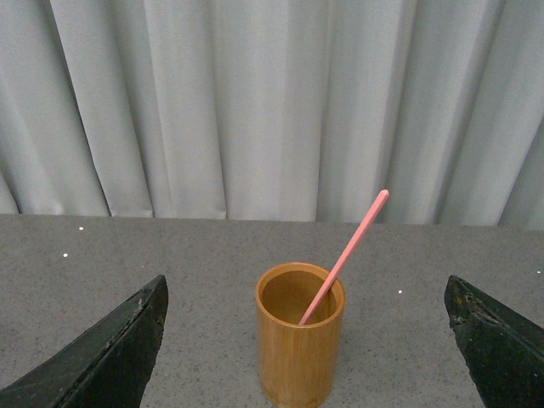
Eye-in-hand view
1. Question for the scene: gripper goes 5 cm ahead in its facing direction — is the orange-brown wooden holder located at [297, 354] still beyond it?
yes
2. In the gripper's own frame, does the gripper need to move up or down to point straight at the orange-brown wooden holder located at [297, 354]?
down
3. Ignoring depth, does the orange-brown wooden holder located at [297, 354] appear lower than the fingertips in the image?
yes
